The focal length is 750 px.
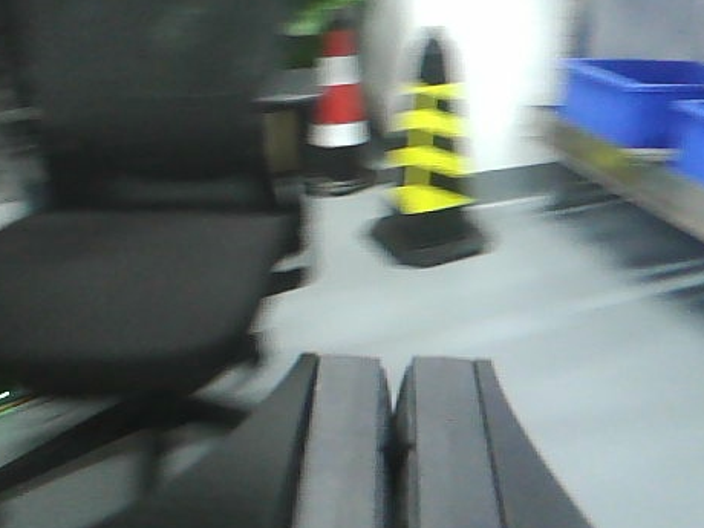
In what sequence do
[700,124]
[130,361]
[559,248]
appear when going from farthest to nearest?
1. [559,248]
2. [700,124]
3. [130,361]

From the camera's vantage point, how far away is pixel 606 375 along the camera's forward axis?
63.80 inches

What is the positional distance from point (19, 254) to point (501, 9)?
156.6 centimetres

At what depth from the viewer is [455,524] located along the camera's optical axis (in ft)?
0.274

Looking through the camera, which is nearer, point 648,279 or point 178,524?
point 178,524

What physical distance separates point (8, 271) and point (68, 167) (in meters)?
0.325

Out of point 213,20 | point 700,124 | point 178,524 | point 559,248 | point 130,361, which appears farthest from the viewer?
point 559,248

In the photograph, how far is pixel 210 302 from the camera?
1.052 meters

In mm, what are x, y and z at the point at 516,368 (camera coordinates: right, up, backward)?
(364, -230, -1665)

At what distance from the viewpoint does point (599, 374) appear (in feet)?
5.345

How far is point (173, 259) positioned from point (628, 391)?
0.975 metres

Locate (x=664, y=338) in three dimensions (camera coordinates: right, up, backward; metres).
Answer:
(0.735, -0.176, -1.764)

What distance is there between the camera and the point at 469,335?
5.784ft

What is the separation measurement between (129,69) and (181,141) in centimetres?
15.2

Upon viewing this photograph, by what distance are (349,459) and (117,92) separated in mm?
1350

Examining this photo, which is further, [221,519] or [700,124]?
[700,124]

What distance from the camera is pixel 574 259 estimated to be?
2150 millimetres

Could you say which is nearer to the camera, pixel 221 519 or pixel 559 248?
pixel 221 519

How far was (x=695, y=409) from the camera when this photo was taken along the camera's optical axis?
60.09 inches

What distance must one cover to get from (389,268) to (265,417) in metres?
2.005

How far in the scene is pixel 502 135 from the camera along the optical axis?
2.416 m

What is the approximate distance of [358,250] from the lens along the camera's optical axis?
2.205 metres

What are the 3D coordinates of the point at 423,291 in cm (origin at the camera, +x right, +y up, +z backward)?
(18.7, -7.2, -197.6)
